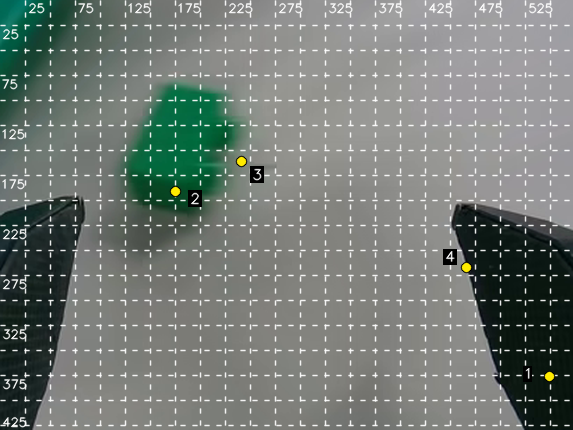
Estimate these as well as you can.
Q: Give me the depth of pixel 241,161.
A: 6.1 inches
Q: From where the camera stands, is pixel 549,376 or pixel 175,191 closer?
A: Pixel 549,376
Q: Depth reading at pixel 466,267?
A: 4.4 inches
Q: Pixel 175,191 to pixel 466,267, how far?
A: 2.8 inches
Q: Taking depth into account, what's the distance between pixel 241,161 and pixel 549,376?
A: 3.9 inches
